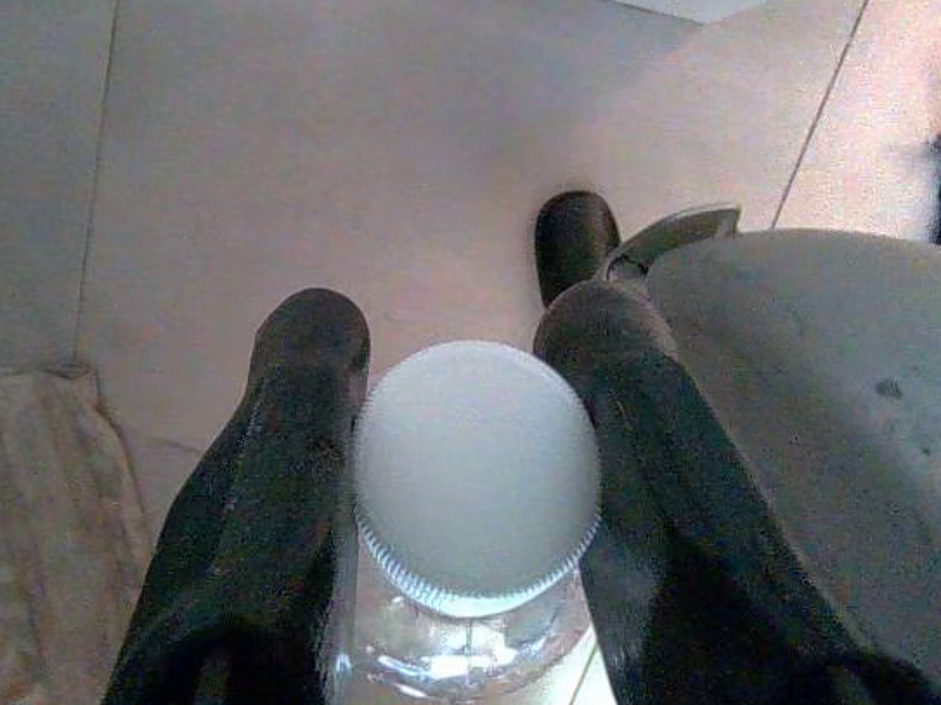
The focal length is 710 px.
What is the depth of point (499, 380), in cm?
8.2
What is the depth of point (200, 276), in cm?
64.2
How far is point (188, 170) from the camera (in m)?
0.623
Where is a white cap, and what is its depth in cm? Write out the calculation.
Position in the image: (475, 446)
Edges: (477, 342), (477, 615)
Apparent span = 615 − 342 = 273 px
Physical span ≈ 3.0 cm
Distance = focal length × physical span / apparent span = 710 × 3.0 / 273 = 7.8 cm
